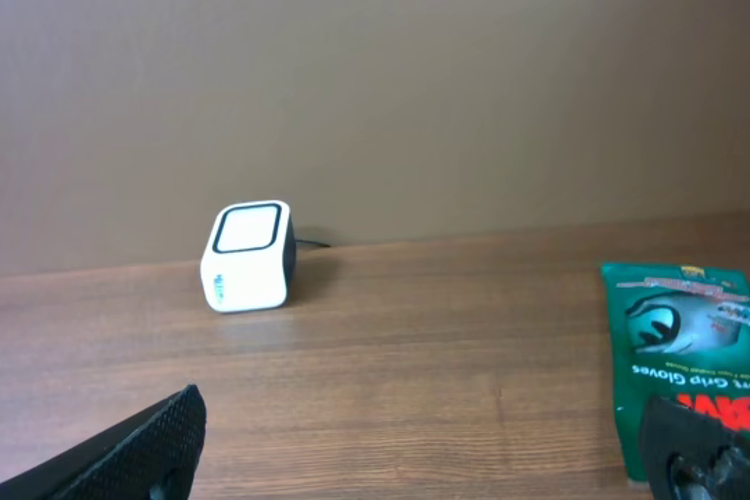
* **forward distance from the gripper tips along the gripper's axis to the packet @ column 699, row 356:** 21.4 centimeters
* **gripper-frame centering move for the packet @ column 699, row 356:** right: 21.6 centimeters, down: 15.1 centimeters
